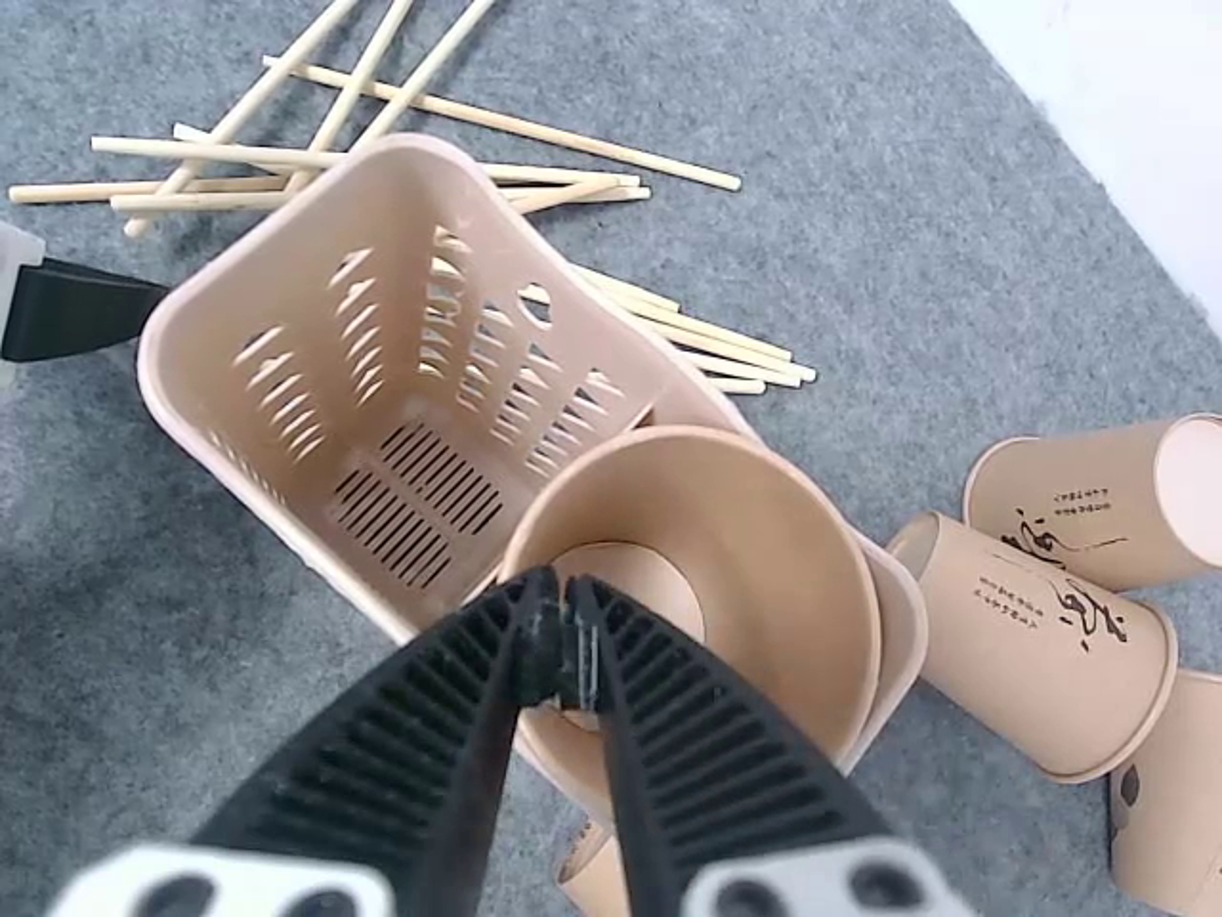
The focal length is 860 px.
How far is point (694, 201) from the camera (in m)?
0.377
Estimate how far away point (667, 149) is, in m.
0.380
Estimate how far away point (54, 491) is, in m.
0.276
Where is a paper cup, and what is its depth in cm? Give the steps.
Location: (1054, 660)
Opposite edges: (984, 723), (1052, 567)
Size in the image = sqrt((1052 - 984)**2 + (723 - 567)**2) = 170 px
Physical size ~ 6.1 cm
Depth = focal length * physical size / size in the image = 860 * 6.1 / 170 = 30.9 cm
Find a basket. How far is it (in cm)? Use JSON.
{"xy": [417, 371], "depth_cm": 27.8}
